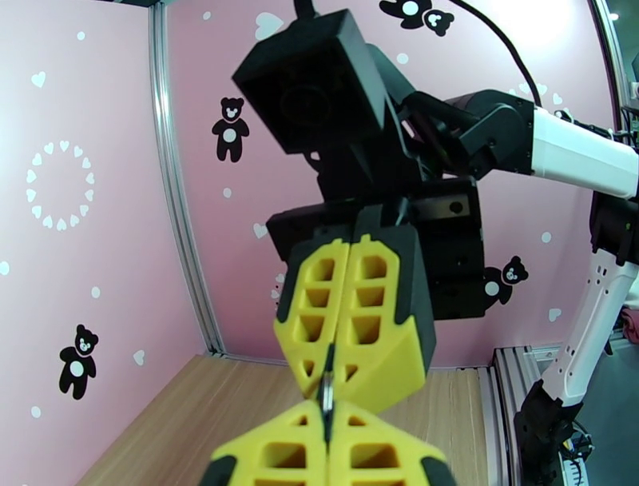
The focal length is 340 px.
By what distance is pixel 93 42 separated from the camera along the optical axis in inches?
18.16

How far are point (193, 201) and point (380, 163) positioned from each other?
2.244 ft

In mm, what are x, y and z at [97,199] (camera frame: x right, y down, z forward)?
(-471, -105, 550)

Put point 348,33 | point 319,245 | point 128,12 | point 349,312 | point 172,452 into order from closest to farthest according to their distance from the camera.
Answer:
point 348,33, point 349,312, point 319,245, point 172,452, point 128,12

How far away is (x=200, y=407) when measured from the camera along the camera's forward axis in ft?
2.02

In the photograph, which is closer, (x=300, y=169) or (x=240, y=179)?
(x=300, y=169)

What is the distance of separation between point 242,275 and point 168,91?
0.50 m

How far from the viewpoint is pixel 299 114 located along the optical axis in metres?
0.10

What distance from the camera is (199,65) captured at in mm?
644

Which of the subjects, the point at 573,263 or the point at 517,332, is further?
the point at 517,332

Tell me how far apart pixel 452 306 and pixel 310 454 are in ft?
0.35

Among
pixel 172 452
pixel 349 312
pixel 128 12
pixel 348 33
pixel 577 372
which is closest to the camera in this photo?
pixel 348 33

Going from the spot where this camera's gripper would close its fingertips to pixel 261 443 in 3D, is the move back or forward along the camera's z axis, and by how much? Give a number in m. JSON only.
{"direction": "back", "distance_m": 0.024}

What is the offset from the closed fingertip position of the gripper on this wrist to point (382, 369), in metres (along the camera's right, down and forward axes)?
(0.014, -0.013, 0.004)

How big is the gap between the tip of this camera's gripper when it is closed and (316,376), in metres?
0.01

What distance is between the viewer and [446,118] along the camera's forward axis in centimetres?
19.1

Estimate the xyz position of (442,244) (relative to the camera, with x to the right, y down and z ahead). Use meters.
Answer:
(0.051, -0.003, 0.143)

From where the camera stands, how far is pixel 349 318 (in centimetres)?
10.7

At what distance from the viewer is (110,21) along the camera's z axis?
1.598ft

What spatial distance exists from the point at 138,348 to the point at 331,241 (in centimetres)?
69.2

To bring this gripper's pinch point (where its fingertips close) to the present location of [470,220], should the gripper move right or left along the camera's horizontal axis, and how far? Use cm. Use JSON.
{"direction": "right", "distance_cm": 5.9}

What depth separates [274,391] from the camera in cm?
65.5

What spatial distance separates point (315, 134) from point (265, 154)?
60.0 cm

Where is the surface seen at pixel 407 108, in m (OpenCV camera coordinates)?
(0.049, -0.088, 0.190)

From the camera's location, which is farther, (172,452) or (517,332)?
(517,332)

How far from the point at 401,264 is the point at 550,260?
0.63m

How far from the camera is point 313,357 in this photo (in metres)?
0.10
